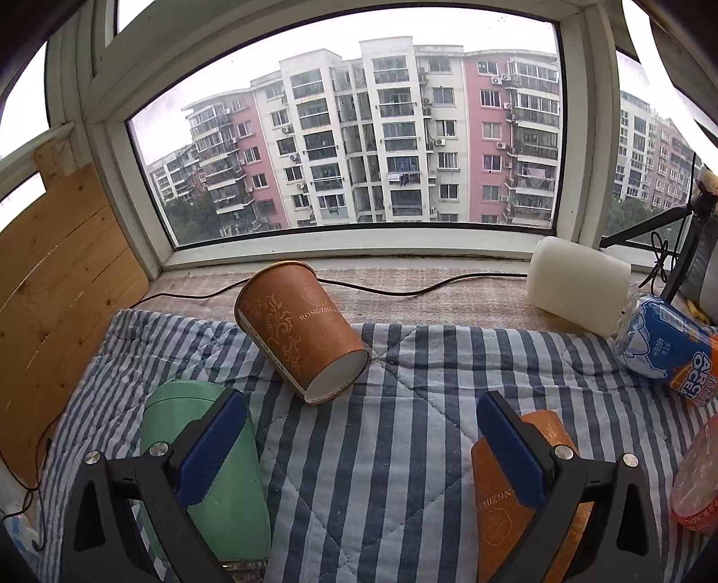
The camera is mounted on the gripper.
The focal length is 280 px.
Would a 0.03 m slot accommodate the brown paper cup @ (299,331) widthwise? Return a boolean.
False
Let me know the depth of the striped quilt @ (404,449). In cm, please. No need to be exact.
~15 cm
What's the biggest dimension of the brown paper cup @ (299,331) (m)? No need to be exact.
~0.10 m
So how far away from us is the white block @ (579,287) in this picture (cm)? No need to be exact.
~18 cm
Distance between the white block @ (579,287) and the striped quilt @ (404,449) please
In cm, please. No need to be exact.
~19 cm
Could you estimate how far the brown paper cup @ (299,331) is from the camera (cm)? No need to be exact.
~17 cm
